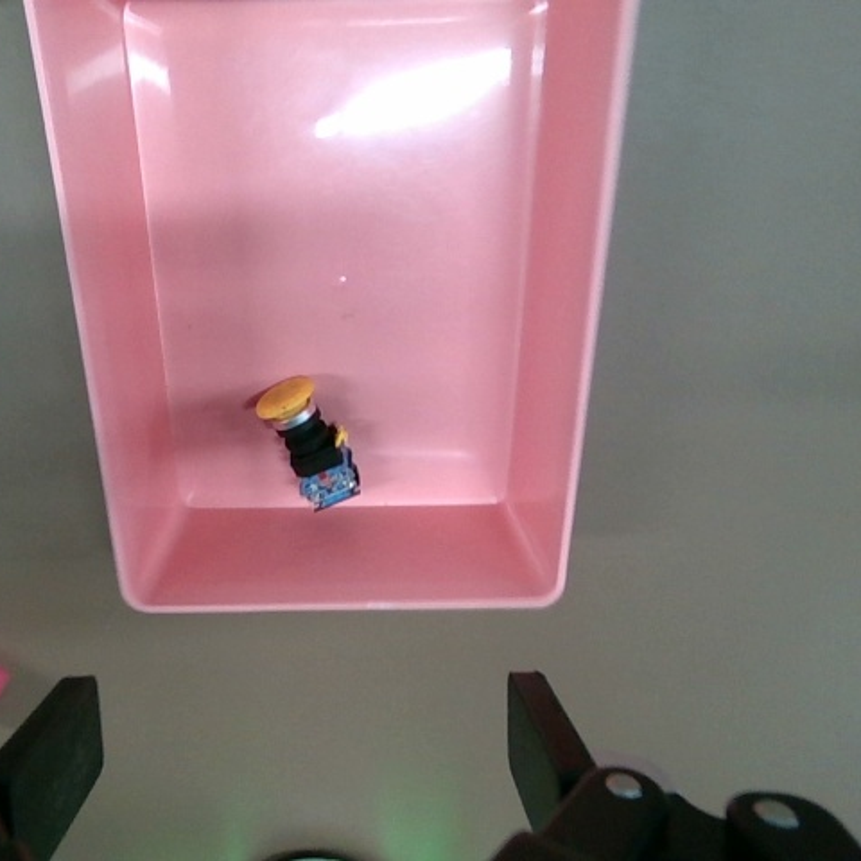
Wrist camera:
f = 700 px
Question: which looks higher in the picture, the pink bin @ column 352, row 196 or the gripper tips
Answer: the pink bin @ column 352, row 196

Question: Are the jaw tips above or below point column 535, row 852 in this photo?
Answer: above

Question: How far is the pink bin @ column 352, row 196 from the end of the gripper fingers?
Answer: 300 mm

